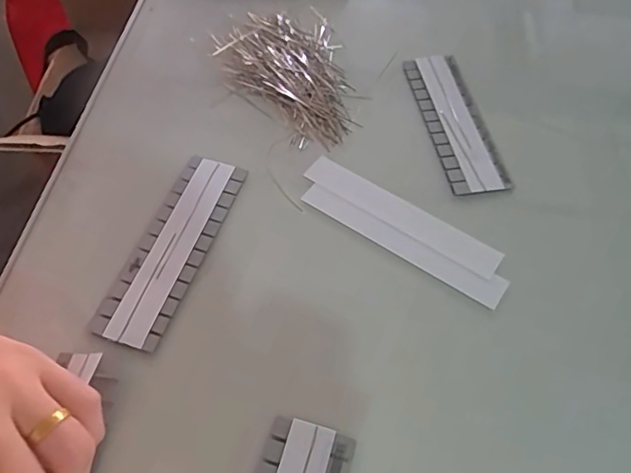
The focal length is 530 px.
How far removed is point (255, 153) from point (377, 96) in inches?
3.89

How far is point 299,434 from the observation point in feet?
0.796

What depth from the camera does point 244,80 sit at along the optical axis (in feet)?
1.222

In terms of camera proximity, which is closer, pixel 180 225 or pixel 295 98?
pixel 180 225

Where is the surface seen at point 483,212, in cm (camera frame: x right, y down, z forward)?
(10.0, -1.4, 31.8)

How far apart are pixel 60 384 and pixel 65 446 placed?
1.17 inches

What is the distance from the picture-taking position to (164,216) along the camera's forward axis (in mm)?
311

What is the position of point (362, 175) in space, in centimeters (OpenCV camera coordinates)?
(2.9, -3.8, 33.0)

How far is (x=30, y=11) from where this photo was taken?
1028 millimetres

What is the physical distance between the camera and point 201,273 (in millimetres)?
290

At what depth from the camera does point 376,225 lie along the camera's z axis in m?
0.308

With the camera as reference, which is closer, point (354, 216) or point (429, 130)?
point (354, 216)

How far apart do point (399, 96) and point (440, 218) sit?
10.6cm

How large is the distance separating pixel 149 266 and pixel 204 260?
0.097 feet

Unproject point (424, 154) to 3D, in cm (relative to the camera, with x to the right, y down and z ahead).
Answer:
(7.0, -5.3, 34.2)

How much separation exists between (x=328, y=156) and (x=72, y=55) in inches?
27.02

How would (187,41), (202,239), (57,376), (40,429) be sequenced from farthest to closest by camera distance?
(187,41)
(202,239)
(57,376)
(40,429)

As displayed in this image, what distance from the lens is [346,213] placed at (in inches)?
12.31

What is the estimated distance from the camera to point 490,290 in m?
0.286

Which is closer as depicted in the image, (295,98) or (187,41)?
(295,98)

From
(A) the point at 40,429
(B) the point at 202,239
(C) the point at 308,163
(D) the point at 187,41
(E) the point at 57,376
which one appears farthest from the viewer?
(D) the point at 187,41

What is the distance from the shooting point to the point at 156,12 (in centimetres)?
42.0

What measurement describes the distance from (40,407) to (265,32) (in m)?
0.300
